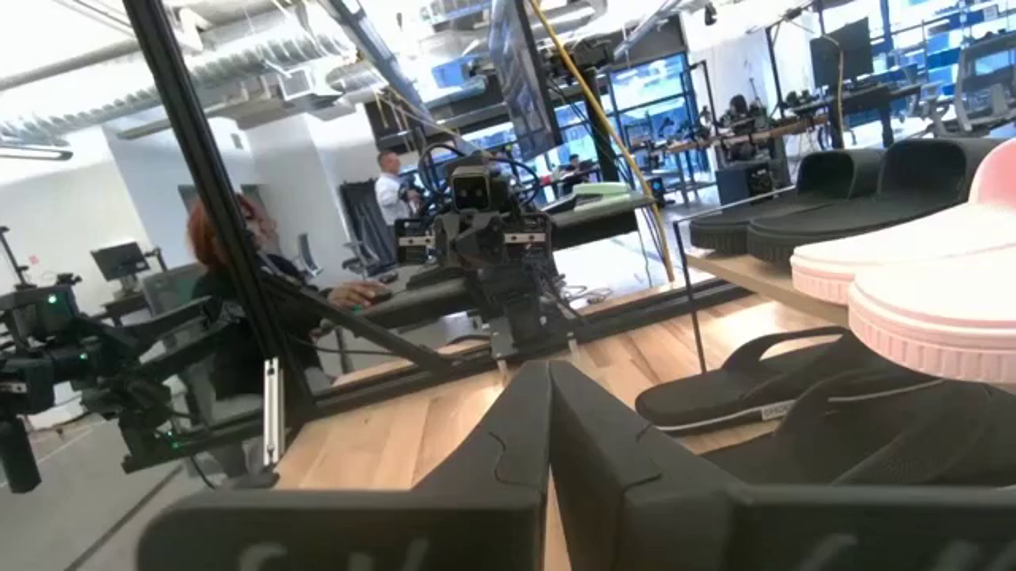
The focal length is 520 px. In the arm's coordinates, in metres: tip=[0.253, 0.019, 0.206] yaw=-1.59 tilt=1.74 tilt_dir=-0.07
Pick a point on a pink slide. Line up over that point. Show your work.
Pink slide: pixel (972, 229)
Where the gripper would land: below the picture
Error right in the picture ~ 0.237 m
Error up in the picture ~ 0.174 m
Picture right, in the arm's axes = (cos(yaw), sin(yaw)) = (cos(-1.59), sin(-1.59)) = (-0.019, -1.000)
Picture up, in the arm's axes = (-sin(yaw), cos(yaw)) = (1.000, -0.019)
Move = error right * picture right + error up * picture up = 0.237 * (-0.019, -1.000) + 0.174 * (1.000, -0.019) = (0.169, -0.240) m
Target = tip + move = (0.253, 0.019) + (0.169, -0.240) = (0.422, -0.221) m
Length of the move = sqrt(0.169**2 + (-0.240)**2) = 0.294 m
Lined up before moving (within 0.02 m)? 0.294 >= 0.02, so no
